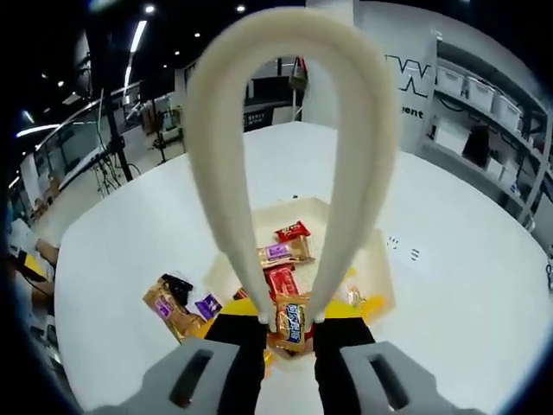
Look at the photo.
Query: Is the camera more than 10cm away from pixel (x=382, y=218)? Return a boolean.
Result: true
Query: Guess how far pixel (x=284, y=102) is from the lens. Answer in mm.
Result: 2067mm
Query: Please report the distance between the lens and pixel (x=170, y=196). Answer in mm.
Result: 345mm
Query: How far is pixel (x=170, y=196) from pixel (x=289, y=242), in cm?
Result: 29.8cm
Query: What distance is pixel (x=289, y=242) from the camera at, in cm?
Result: 22.0cm
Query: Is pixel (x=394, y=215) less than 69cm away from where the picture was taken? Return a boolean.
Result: true
